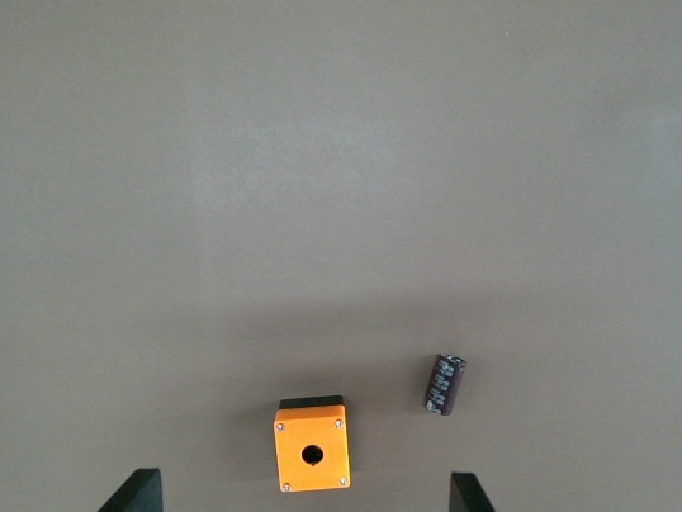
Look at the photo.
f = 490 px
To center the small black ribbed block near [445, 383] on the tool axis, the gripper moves 12 cm to the right and 6 cm down.
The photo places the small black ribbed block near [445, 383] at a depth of 52 cm.
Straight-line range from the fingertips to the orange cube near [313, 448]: 36 cm.
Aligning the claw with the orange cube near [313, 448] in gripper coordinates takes 2 cm to the left and 13 cm down.
